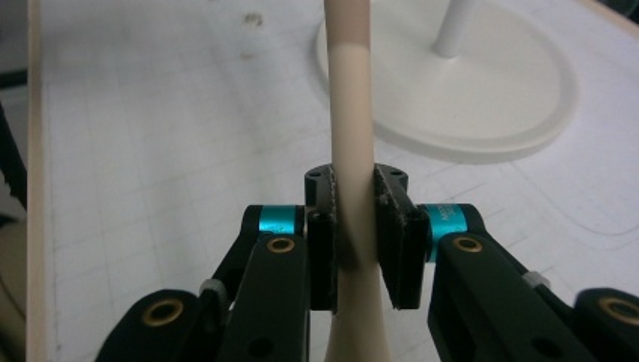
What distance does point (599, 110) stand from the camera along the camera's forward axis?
0.830 feet

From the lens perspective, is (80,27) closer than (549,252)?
No

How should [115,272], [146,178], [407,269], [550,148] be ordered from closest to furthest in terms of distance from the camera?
[407,269] → [115,272] → [146,178] → [550,148]

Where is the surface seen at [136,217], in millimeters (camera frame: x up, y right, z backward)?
(-21, -101, -180)

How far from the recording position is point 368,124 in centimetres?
9.9

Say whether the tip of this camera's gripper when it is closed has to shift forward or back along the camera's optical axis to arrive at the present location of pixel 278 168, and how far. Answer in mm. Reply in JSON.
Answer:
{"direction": "forward", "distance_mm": 92}

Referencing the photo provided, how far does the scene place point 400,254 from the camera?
77 millimetres

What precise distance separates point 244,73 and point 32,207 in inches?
6.26

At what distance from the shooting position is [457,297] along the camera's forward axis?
0.060 metres

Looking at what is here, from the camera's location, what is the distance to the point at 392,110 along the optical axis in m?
0.224

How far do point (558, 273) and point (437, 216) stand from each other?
146 mm

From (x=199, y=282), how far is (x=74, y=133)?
0.453 ft

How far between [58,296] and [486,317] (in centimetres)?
18.7

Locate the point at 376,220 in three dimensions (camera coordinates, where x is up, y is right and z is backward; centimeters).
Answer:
(-1.2, 1.7, -9.7)

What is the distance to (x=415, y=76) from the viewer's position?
247 mm

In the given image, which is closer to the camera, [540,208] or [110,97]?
[540,208]

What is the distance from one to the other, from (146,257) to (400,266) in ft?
0.467

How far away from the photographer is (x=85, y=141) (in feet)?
0.684

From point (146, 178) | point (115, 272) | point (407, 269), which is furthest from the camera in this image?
point (146, 178)

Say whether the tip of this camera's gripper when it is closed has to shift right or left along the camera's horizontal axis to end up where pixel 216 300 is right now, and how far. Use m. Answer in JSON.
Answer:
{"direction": "left", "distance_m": 0.028}

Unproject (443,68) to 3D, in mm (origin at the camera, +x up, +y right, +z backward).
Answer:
(87, 97, -253)

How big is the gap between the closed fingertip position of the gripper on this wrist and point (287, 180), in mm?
92

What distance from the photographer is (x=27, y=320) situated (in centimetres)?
14.9

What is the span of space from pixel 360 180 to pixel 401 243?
26mm

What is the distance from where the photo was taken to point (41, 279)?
0.522 ft

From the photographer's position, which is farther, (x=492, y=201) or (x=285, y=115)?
(x=285, y=115)

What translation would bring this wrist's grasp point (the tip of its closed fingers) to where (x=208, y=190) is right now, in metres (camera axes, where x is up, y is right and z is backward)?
(0.000, -0.074, -0.080)
